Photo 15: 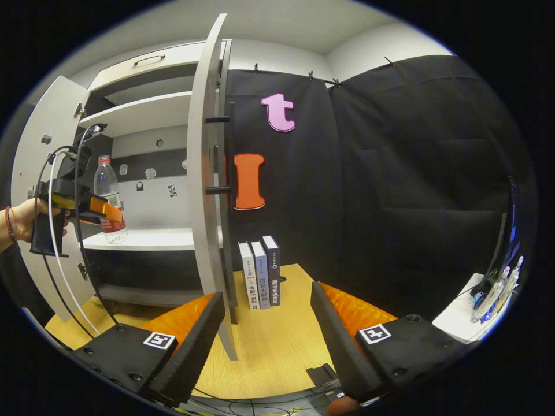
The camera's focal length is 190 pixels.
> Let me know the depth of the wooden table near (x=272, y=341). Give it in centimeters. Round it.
43 cm
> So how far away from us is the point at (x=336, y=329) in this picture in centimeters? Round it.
8 cm
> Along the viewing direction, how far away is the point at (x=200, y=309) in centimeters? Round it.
10 cm
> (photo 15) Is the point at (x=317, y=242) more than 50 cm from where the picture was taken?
yep
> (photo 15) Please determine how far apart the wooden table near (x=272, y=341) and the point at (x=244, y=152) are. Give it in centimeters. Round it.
94 cm
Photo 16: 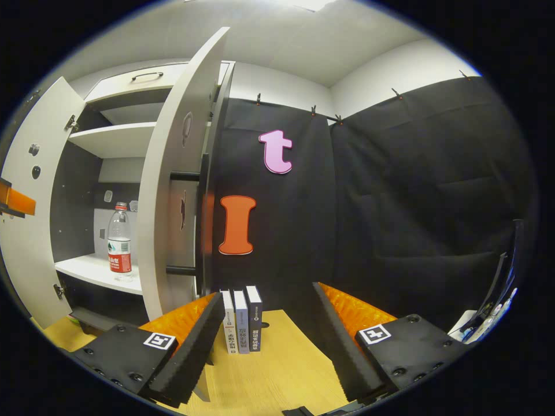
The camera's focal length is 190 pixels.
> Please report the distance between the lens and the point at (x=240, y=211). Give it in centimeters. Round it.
87 cm
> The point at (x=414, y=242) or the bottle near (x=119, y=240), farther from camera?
the point at (x=414, y=242)
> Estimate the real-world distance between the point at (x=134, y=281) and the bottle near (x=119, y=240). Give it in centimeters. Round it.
14 cm
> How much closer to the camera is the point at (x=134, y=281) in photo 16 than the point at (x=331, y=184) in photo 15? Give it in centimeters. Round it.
73 cm
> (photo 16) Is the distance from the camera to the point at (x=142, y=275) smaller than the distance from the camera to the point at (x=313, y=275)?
yep
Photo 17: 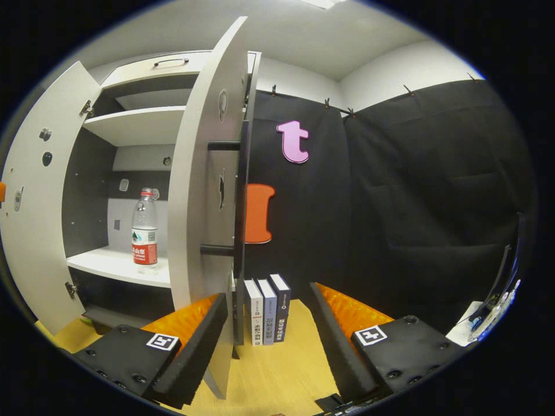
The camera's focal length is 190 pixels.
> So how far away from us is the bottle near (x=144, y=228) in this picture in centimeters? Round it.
34 cm
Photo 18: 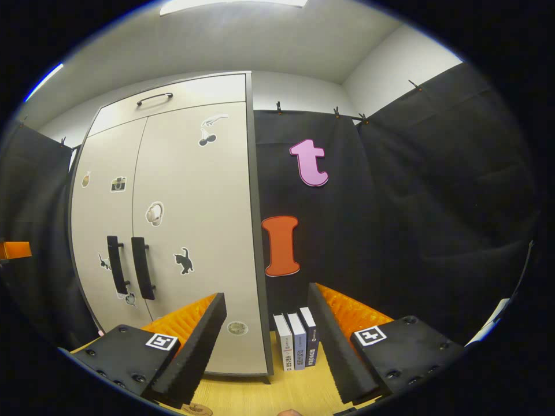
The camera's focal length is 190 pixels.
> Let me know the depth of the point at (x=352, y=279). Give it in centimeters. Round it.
92 cm
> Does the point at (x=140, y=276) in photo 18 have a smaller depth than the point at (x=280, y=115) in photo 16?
yep
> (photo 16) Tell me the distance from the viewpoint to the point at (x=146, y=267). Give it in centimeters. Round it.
11 cm
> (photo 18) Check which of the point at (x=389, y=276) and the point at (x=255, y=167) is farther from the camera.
the point at (x=389, y=276)
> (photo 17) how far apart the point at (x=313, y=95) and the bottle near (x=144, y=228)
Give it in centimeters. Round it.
181 cm
